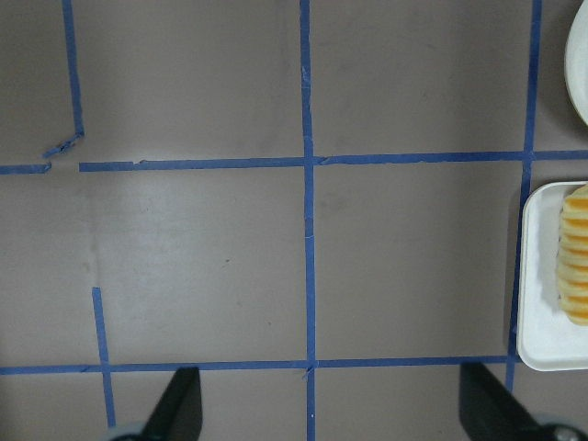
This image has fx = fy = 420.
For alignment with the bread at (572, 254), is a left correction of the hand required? No
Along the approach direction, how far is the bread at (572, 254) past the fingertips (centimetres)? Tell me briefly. Roughly 29.1 cm.
